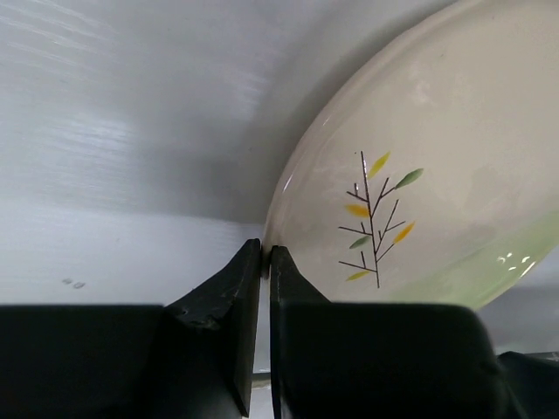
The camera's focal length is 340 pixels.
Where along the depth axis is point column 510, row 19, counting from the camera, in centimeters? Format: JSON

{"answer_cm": 12.9}

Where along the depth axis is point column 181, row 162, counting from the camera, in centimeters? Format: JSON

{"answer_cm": 13.4}

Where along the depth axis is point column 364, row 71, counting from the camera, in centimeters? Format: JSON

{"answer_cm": 12.9}

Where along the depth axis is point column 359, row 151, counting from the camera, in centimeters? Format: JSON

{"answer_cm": 14.4}

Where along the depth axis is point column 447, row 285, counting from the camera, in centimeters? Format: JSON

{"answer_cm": 22.2}

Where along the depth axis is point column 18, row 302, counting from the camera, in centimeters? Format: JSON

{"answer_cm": 15.1}

